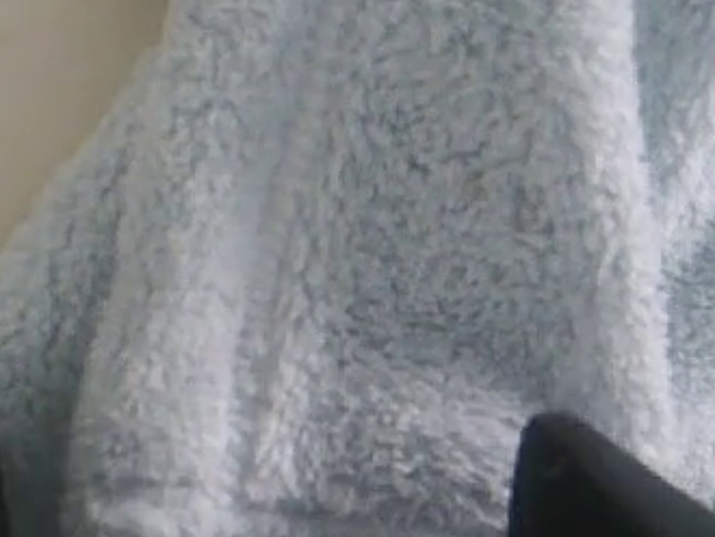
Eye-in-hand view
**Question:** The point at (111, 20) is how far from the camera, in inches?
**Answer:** 5.3 inches.

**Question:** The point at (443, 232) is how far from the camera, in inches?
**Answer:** 5.4 inches.

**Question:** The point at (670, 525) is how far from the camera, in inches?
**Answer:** 3.7 inches.

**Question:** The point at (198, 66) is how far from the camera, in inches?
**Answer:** 5.1 inches.

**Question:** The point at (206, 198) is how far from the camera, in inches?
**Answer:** 5.1 inches.

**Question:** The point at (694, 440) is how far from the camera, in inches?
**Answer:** 8.2 inches.

